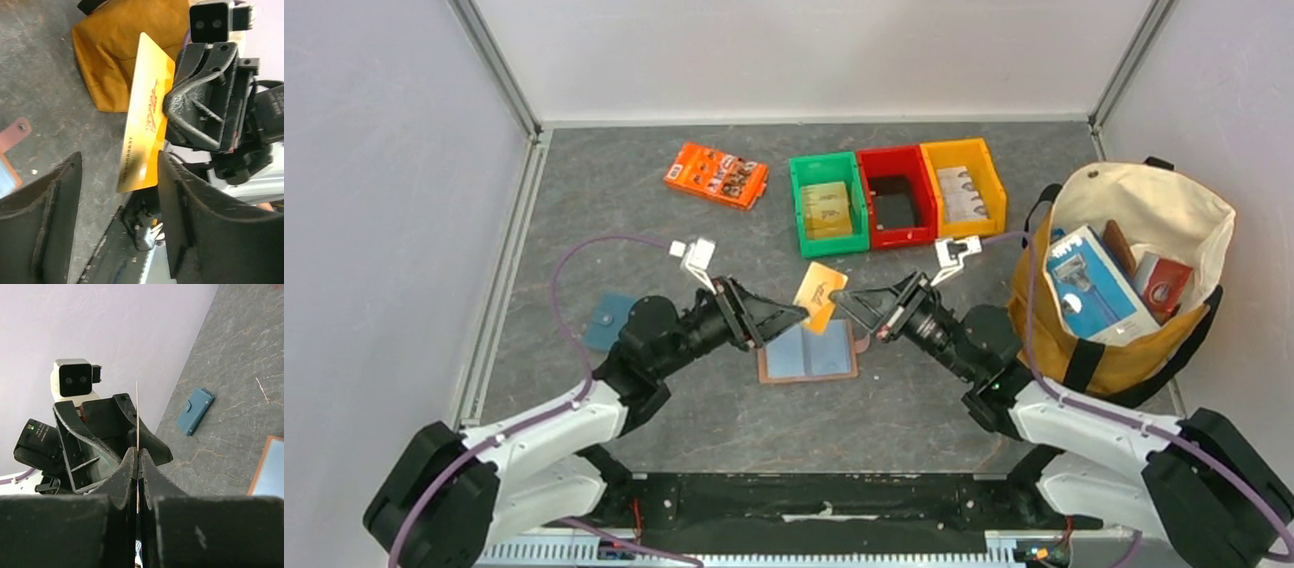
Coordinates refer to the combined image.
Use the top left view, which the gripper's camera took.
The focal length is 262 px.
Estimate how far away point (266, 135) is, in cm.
28.8
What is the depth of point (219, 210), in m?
0.069
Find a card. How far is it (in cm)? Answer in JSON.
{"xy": [148, 114], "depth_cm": 15.6}
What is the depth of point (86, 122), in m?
0.483
